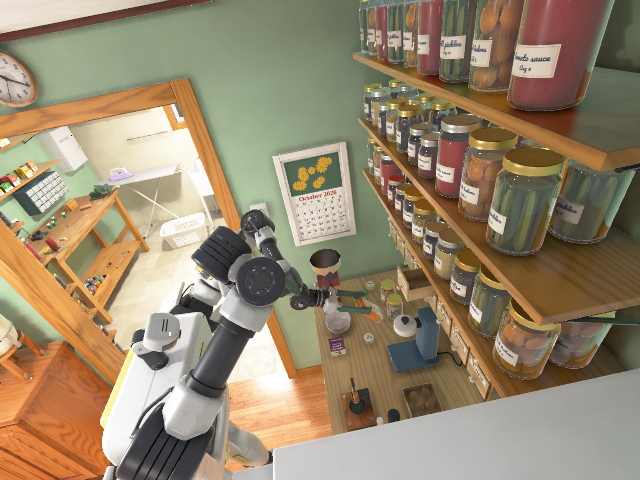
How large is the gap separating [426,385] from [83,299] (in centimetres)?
322.5

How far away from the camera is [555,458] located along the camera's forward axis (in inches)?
14.75

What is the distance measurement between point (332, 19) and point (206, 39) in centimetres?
47.2

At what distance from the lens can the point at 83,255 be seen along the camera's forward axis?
384.6cm

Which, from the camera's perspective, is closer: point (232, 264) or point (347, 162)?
point (232, 264)

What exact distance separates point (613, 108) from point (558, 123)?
3.04 inches

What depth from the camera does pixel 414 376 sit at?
4.485 feet

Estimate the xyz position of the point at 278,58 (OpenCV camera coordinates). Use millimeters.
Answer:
(-161, -706, 1220)

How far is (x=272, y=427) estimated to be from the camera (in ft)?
7.132

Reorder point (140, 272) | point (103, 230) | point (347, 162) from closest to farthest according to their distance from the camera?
point (347, 162)
point (140, 272)
point (103, 230)

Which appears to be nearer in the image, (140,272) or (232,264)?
(232,264)

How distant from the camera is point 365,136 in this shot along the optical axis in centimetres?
144.1

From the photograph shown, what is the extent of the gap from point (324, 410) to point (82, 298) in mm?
2538

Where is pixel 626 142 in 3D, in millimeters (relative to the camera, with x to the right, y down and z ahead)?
(300, -95, 307)

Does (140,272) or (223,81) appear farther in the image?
(140,272)

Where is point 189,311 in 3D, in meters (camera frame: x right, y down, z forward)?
(-0.446, 0.244, 1.072)

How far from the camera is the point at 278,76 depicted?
1.255 meters

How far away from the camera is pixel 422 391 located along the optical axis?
128.8 cm

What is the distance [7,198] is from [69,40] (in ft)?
9.457

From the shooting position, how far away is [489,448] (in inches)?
15.47

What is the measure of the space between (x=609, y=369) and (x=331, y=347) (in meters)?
1.034

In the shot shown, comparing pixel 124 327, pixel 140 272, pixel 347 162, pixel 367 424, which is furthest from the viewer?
pixel 140 272

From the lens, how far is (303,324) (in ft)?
6.963
